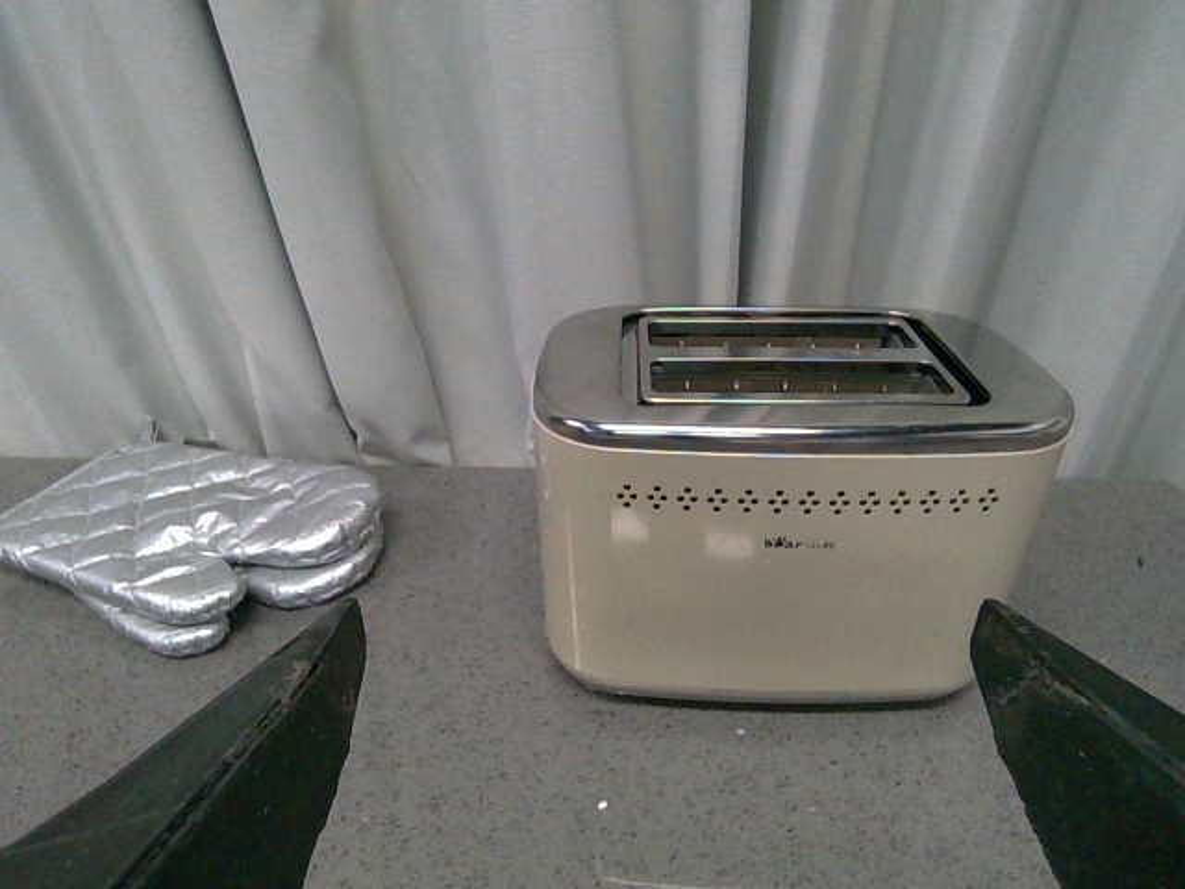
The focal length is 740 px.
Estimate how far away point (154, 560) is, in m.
0.473
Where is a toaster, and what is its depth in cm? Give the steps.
Position in the image: (791, 495)
Opposite edges: (539, 504), (1041, 504)
Size in pixels = 1041 - 539 = 502 px
Actual size ≈ 23.6 cm
Depth = focal length × actual size / size in pixels = 740 × 23.6 / 502 = 34.8 cm
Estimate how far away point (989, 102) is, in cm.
47.6
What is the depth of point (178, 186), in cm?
51.6
